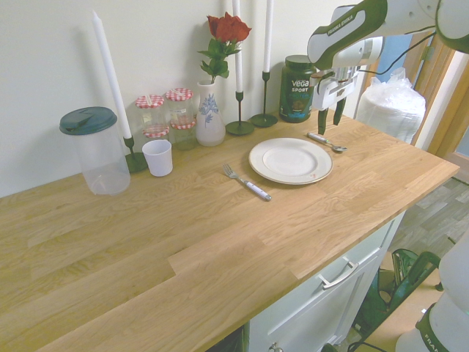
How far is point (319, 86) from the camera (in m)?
0.78
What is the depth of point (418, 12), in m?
0.46
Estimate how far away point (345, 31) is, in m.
0.57
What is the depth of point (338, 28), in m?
0.59
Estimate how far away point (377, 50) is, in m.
0.67
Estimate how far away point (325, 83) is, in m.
0.78
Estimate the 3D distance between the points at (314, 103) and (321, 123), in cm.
9.3
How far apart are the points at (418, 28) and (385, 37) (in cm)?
18.9
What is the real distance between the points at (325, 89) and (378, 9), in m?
0.29
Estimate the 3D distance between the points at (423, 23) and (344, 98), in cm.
42.8
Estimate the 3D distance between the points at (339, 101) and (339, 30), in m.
0.34
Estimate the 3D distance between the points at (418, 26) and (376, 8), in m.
0.08
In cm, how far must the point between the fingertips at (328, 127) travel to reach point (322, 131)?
4.9
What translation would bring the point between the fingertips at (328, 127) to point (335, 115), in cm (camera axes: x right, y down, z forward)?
2.6, -4.2, 0.7
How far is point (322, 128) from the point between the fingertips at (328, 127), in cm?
5.2
